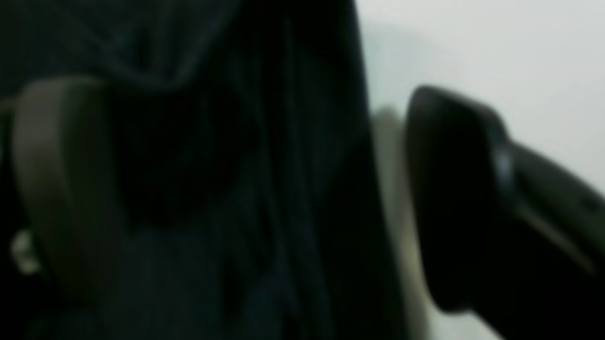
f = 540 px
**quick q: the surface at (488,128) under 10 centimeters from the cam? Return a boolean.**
True

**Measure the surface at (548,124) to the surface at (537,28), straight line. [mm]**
21 millimeters.

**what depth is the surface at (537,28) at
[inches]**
4.7 inches.

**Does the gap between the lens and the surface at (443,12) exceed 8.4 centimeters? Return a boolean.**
True

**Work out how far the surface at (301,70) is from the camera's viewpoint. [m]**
0.105 meters.

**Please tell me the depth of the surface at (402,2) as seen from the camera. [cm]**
12.3 centimeters.

